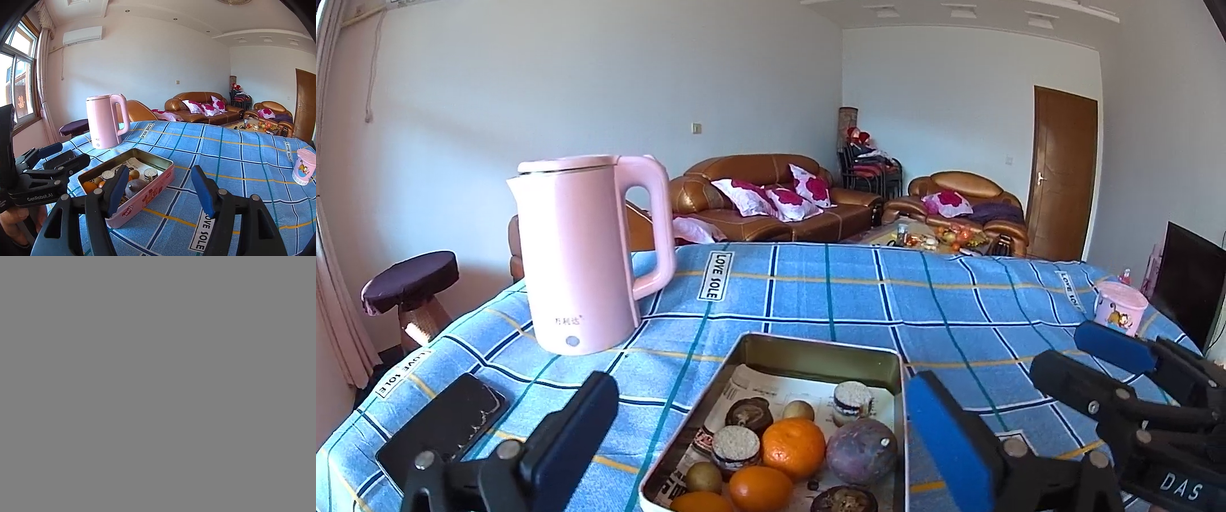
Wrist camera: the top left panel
Between pixel (237, 219) and pixel (92, 124), the one that comes first in depth is pixel (237, 219).
Relative to the camera, pixel (77, 142) sits at a depth of 47 cm.
Pixel (249, 139) is at a depth of 36 cm.
